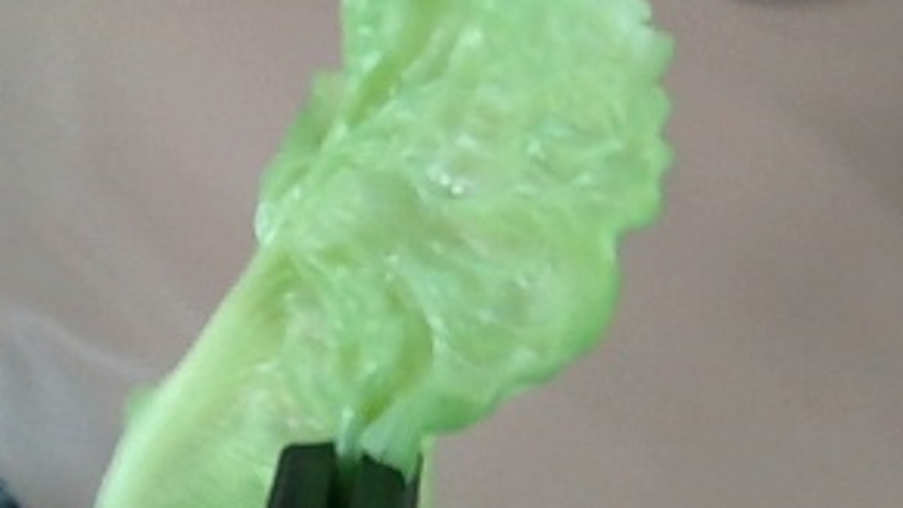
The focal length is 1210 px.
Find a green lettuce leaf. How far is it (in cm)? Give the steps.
Pixel: (459, 182)
Opposite edges: (276, 160), (612, 308)
Size in pixels = √((612 − 276)² + (308 − 160)²) = 367 px
True size ≈ 4.6 cm
Depth = focal length × true size ÷ size in pixels = 1210 × 4.6 ÷ 367 = 15.2 cm
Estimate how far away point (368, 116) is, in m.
0.151
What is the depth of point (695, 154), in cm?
53.6
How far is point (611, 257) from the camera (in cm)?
14.3
